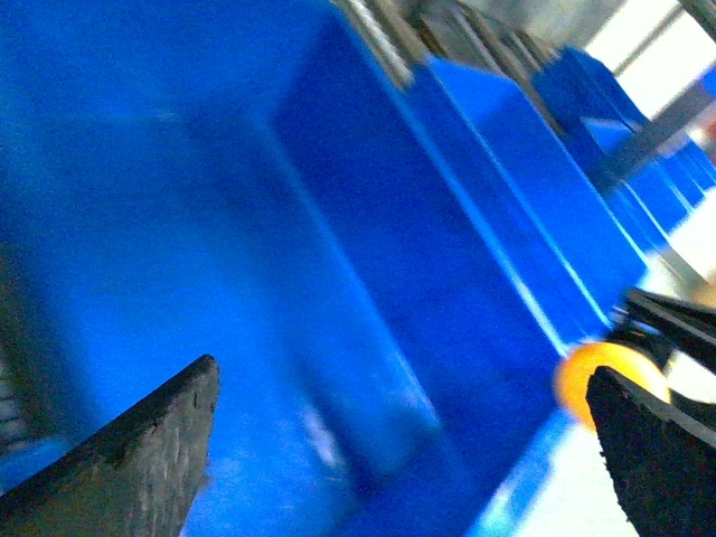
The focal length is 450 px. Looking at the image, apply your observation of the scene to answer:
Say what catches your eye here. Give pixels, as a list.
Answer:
- yellow cap (575, 373)

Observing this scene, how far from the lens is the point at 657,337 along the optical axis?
26.1cm

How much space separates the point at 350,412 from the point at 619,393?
0.355 meters

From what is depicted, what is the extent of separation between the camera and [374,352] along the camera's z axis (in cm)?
47.1

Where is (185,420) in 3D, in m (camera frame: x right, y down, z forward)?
(-0.032, 0.027, 0.083)

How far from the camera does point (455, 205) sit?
1.393 feet

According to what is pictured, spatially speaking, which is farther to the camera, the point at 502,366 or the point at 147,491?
the point at 502,366

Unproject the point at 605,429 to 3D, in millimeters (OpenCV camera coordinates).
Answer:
(51, 32, 92)

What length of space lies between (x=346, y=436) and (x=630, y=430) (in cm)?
35.0

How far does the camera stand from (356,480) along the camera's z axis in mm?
391

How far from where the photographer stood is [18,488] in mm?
61

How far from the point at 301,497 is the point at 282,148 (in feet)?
1.253

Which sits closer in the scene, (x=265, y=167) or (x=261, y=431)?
(x=261, y=431)

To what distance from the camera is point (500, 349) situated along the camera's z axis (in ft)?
1.360

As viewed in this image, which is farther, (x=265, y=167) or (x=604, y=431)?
(x=265, y=167)

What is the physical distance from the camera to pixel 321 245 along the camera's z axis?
0.506 m

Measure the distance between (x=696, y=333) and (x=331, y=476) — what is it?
0.943 ft

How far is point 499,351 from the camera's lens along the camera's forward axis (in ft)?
1.363
